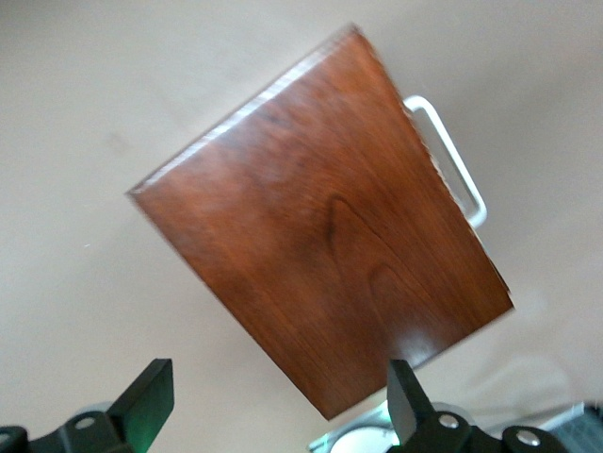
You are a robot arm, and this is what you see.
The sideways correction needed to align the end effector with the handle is 13.5 cm right.
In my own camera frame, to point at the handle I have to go up.
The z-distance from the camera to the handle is 40.9 cm.
